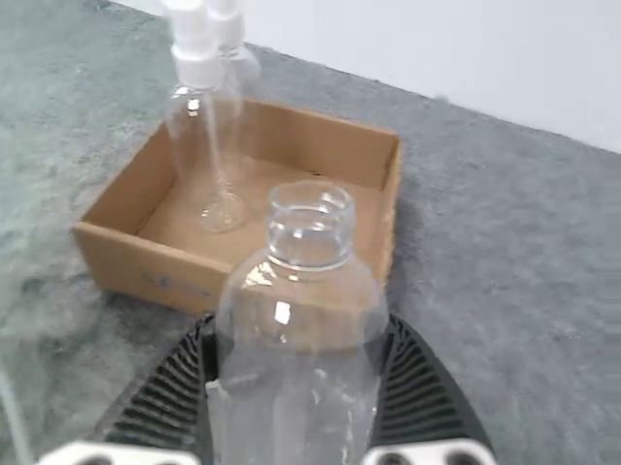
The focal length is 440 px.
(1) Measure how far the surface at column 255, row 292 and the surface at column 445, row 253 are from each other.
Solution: 23.2 cm
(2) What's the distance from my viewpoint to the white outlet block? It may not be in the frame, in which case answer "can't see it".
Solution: can't see it
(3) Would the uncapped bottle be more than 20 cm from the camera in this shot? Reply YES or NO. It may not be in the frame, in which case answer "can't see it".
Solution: NO
